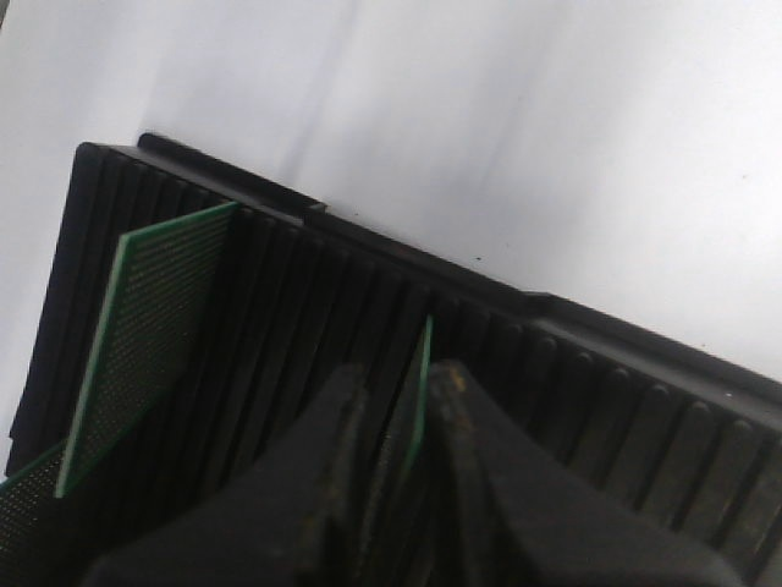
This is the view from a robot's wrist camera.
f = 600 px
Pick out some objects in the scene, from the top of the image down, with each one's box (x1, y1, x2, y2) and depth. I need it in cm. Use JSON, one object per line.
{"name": "black slotted rack", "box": [7, 135, 782, 585], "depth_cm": 14.3}
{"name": "green circuit board", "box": [56, 203, 238, 498], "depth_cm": 14.9}

